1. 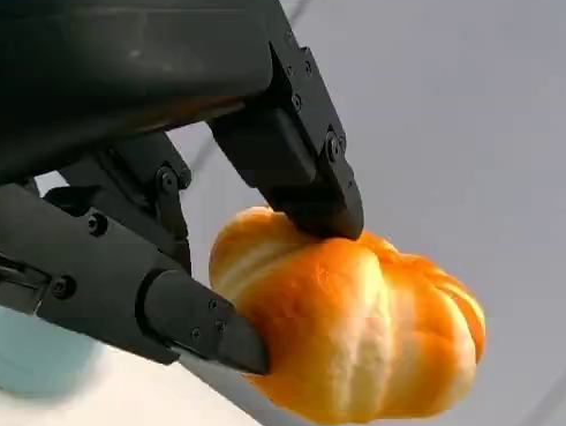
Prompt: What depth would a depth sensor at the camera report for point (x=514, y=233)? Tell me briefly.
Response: Roughly 0.364m from the viewpoint.

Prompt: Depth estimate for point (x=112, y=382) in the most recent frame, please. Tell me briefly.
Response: Estimated at 0.345m.

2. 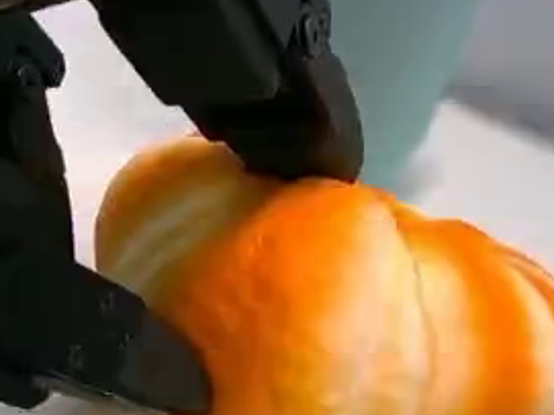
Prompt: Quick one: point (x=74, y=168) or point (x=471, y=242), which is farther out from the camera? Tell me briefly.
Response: Point (x=74, y=168) sits farther back.

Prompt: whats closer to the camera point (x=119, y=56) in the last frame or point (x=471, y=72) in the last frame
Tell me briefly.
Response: It's point (x=119, y=56) in the last frame.

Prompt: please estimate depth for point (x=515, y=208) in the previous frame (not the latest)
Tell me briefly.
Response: It's about 0.363m away.

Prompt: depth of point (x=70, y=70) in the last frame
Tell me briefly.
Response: It's roughly 0.356m from the lens.

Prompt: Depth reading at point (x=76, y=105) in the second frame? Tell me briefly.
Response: 0.326m or so.

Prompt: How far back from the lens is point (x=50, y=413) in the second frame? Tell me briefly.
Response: About 0.179m from the camera.

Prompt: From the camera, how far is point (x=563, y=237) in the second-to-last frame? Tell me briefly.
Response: Maybe 0.355m.

